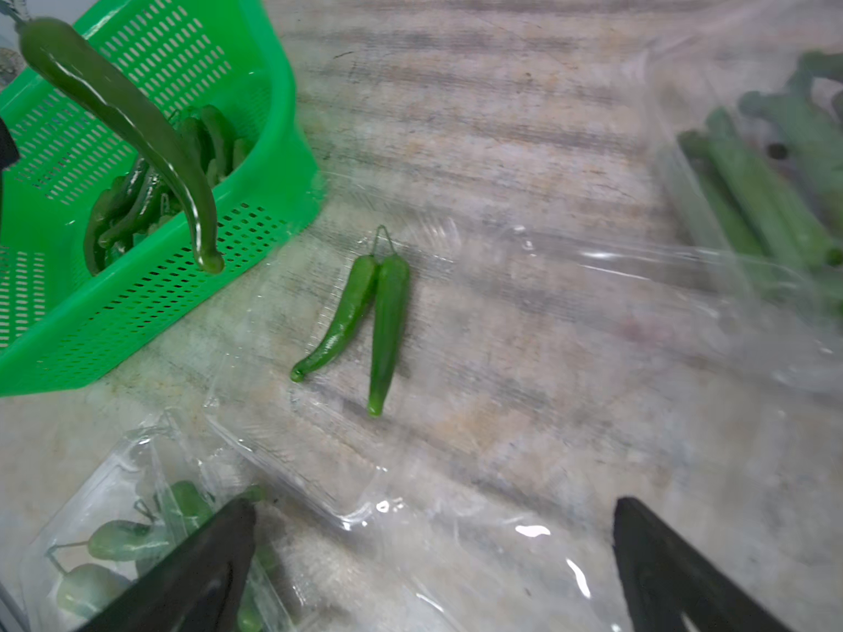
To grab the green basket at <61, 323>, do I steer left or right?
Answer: left
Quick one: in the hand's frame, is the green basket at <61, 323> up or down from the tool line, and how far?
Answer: down: 1 inch
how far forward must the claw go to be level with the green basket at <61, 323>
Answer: around 6 inches
